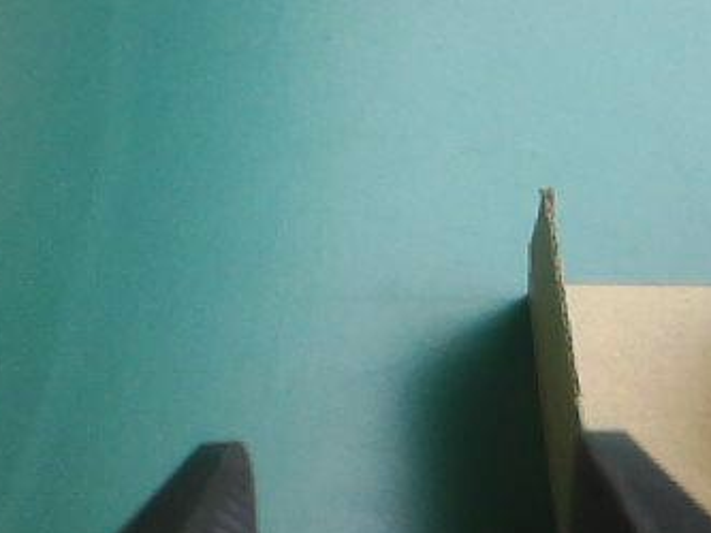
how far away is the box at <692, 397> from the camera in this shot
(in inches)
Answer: 14.7 in
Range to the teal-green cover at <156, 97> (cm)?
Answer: 38.3 cm
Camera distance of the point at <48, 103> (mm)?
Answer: 376 mm
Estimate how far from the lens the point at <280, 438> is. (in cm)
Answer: 34.7 cm
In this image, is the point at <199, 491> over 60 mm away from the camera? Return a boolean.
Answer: True
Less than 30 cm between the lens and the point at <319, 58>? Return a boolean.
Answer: False
